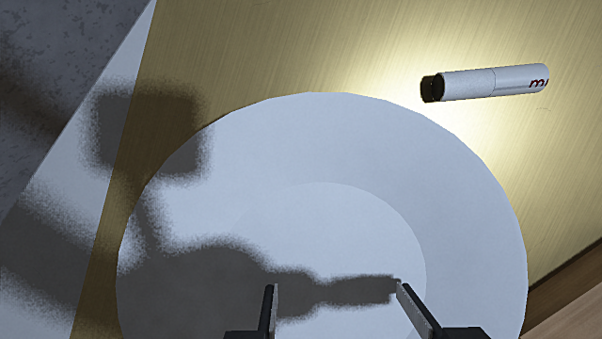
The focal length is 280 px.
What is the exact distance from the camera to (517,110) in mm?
148

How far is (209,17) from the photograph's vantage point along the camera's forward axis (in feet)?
0.459

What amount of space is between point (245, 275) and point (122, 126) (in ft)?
0.344

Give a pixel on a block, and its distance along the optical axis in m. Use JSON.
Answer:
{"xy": [567, 302], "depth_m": 0.145}

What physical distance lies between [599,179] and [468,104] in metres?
0.086

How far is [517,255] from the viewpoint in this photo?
13.9 cm

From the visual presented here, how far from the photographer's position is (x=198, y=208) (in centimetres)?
14.2

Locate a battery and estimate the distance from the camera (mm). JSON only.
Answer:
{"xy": [489, 82], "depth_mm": 132}

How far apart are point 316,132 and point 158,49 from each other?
0.091m

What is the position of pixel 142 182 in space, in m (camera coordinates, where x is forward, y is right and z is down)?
(0.151, -0.086, 0.007)

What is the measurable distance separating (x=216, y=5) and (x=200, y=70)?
0.107 feet

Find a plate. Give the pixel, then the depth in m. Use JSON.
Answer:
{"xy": [321, 228], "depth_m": 0.151}

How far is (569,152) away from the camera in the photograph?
0.495 ft

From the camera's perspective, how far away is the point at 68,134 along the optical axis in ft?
0.490

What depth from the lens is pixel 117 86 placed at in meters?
0.146

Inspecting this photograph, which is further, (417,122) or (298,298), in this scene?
(298,298)

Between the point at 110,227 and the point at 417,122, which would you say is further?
the point at 110,227

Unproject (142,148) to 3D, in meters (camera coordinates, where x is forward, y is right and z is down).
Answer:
(0.148, -0.085, -0.011)

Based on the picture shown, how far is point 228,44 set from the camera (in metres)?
0.142
